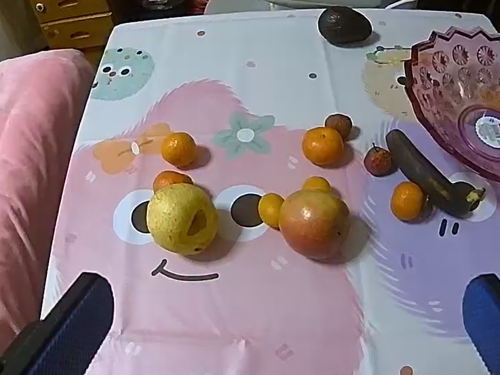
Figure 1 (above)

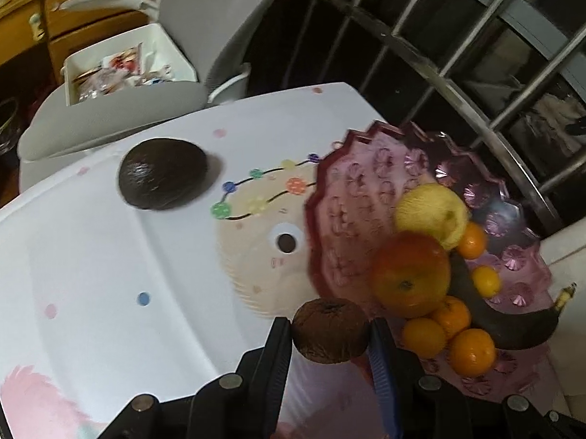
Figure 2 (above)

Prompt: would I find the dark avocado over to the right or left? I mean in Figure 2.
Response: left

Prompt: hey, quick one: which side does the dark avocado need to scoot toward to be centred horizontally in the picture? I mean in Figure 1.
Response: left

